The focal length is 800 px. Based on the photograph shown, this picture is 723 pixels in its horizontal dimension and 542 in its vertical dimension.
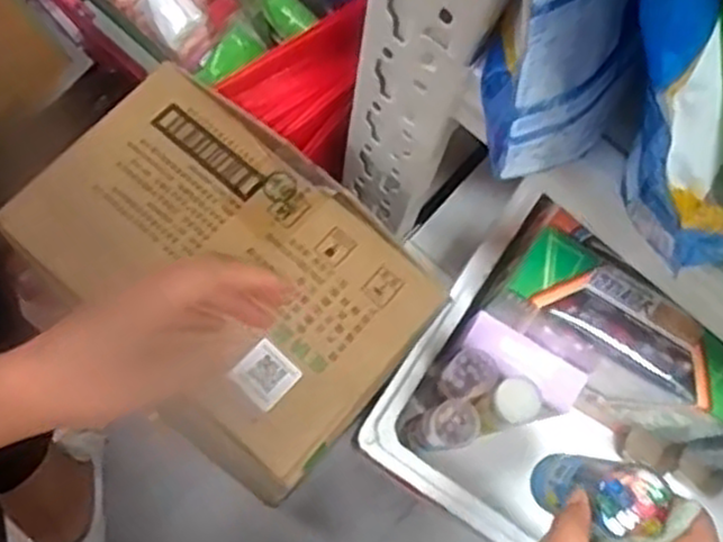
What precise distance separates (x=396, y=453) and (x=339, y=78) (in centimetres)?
31.1

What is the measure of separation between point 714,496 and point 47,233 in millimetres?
606

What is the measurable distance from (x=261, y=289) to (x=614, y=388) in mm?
349

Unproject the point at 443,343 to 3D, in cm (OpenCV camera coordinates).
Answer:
(6.9, 6.1, 68.3)

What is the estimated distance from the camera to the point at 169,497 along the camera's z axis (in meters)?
0.875

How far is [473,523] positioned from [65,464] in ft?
1.368

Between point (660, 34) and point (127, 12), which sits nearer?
point (660, 34)

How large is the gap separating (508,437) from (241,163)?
0.354m

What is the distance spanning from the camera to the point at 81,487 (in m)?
0.805

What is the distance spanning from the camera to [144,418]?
34.37 inches

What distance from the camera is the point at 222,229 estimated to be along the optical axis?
584 millimetres

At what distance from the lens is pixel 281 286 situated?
1.399 ft

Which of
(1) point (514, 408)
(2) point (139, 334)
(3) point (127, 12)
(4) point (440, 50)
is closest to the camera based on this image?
(2) point (139, 334)

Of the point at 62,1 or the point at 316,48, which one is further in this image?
the point at 62,1

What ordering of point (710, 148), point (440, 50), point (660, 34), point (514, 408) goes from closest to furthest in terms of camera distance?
1. point (660, 34)
2. point (710, 148)
3. point (440, 50)
4. point (514, 408)

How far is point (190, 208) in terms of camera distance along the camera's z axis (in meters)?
0.587

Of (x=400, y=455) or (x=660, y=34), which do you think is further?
(x=400, y=455)

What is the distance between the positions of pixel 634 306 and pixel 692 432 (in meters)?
0.223

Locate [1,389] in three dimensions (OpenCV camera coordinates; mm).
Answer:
(-172, 57, 376)

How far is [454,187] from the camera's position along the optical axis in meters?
0.836

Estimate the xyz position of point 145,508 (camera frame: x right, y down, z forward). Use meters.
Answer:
(-0.236, 0.260, 0.869)

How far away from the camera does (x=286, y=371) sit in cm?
55.8

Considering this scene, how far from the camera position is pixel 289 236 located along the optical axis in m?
0.588
